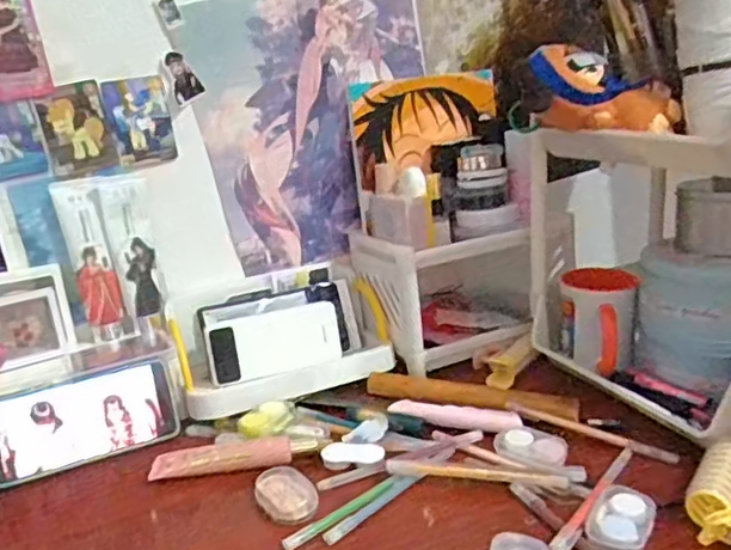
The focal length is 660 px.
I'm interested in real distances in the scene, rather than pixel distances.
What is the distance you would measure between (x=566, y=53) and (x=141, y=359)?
19.59 inches

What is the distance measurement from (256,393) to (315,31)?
15.76 inches

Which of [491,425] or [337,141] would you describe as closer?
[491,425]

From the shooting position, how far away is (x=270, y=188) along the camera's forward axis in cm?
76.7

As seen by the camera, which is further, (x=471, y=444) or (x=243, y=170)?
(x=243, y=170)

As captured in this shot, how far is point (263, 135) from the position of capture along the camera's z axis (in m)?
0.746

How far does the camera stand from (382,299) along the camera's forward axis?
2.470 ft

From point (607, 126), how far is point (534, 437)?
0.906 feet

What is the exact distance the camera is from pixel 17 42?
62.1 cm

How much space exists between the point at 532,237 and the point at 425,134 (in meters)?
0.184

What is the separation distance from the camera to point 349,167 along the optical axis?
0.805 metres

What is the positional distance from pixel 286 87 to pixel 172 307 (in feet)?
0.898

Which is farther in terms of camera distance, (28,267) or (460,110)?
(460,110)

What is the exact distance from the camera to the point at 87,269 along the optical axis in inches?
26.58

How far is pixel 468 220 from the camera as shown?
0.774 m

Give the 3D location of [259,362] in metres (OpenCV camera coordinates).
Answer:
(-0.116, 0.096, 0.728)

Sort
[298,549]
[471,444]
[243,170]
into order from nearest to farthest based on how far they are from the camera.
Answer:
[298,549], [471,444], [243,170]

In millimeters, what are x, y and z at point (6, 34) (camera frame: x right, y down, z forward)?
(-333, -223, 616)

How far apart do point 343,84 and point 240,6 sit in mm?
143

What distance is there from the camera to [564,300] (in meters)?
0.721

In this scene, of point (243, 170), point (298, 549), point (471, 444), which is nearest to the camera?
point (298, 549)

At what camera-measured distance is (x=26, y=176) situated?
2.148 ft

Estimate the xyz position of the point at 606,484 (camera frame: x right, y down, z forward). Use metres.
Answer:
(0.189, 0.165, 0.523)
